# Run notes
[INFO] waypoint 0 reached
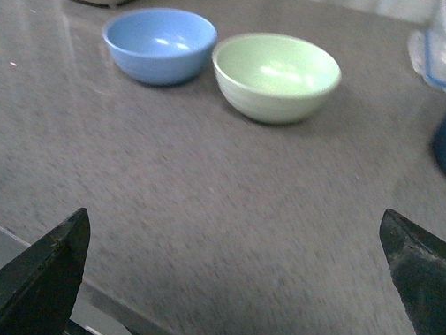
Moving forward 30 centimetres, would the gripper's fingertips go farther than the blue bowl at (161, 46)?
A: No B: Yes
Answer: A
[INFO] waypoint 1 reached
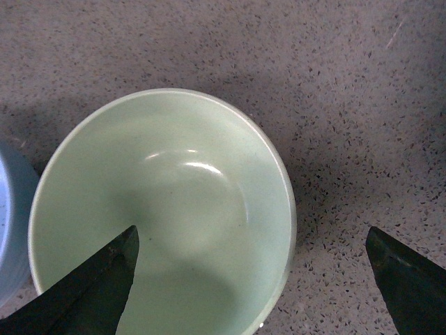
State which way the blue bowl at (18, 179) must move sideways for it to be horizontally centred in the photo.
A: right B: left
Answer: A
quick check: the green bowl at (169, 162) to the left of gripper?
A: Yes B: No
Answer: A
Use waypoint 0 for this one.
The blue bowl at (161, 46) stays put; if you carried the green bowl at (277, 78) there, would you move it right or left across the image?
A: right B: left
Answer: B
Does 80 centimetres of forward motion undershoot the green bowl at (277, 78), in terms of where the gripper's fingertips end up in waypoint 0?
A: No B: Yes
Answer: A
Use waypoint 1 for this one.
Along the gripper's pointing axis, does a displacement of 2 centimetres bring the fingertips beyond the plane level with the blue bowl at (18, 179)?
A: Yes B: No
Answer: B
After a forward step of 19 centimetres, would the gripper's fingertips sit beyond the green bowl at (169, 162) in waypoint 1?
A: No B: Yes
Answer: B
